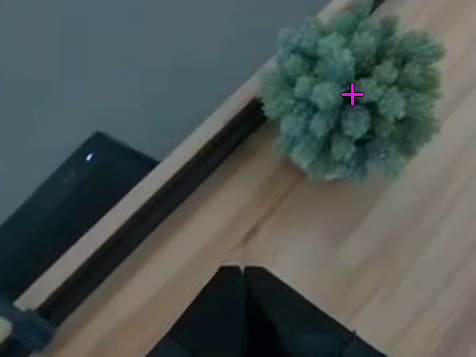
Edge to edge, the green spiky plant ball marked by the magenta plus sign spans 0.143 m.
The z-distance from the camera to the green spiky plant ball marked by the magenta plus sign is 0.417 m.
